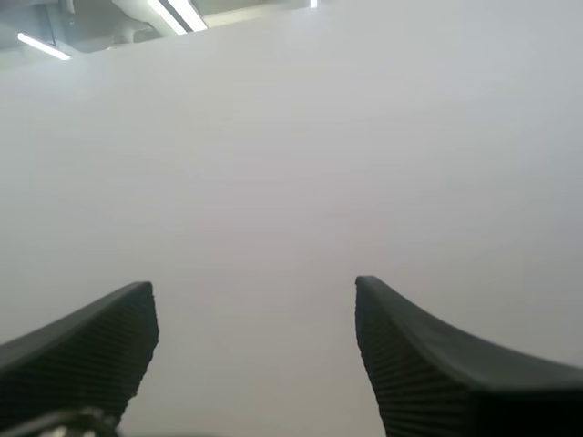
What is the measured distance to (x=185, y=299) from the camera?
1.462 feet

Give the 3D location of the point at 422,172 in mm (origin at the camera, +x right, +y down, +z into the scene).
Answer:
(143, -52, 408)

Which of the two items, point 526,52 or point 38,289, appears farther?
point 38,289

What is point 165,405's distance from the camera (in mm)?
485

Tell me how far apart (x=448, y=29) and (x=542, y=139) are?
0.535 ft

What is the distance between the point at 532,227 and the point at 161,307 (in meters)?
0.463

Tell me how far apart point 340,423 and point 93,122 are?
489 mm

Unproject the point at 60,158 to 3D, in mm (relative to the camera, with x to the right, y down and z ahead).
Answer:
(-276, -68, 407)

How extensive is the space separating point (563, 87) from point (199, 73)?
0.400 m

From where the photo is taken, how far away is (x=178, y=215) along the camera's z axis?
420mm

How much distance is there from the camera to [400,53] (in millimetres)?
381

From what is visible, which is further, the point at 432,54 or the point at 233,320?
the point at 233,320

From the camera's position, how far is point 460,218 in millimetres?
417

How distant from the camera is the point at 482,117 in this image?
0.396 metres

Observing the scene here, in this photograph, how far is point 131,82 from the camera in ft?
1.267

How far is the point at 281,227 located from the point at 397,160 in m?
0.155

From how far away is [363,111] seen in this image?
1.290ft

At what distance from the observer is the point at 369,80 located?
38.6 centimetres

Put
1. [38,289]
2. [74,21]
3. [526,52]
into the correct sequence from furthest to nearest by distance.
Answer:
[74,21], [38,289], [526,52]

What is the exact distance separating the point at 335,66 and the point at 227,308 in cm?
31.5

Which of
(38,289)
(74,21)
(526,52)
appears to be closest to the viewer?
(526,52)

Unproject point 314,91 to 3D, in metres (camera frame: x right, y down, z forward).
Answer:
(0.018, -0.138, 0.388)
